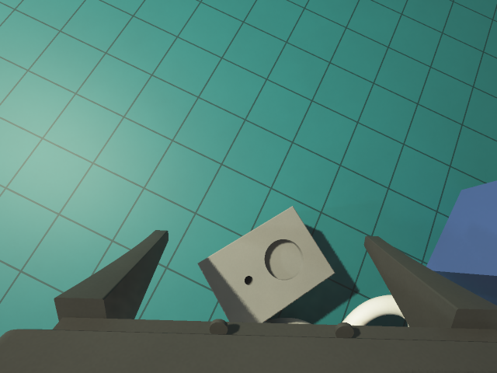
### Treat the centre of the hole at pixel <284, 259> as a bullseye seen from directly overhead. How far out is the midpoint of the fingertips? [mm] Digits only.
17

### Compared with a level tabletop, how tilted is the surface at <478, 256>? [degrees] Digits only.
90

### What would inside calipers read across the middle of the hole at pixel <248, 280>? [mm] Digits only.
5

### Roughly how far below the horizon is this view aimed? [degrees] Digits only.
75

